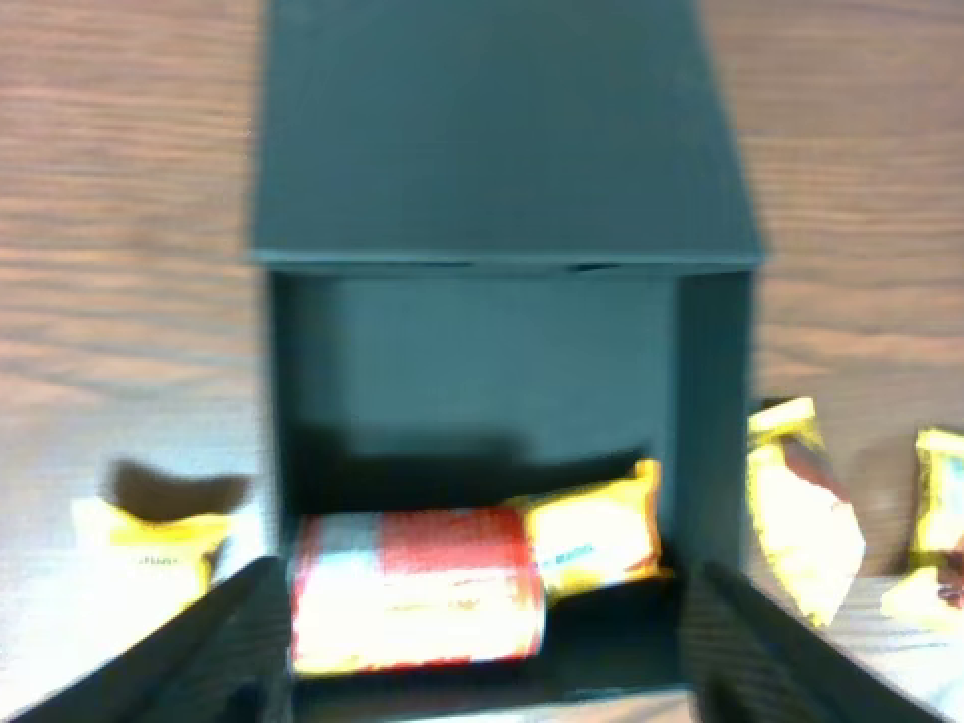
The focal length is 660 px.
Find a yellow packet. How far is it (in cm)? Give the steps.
Position in the image: (589, 523)
Opposite edges: (584, 486), (615, 586)
Span in the image = sqrt((615 - 584)^2 + (586 - 486)^2) = 105 px
Real span: about 5.1 cm
Depth = focal length * real span / span in the image = 660 * 5.1 / 105 = 32.1 cm
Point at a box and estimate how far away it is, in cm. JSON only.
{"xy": [509, 248], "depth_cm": 24.2}
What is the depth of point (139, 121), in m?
0.295
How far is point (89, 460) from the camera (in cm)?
30.3
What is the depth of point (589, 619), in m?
0.318
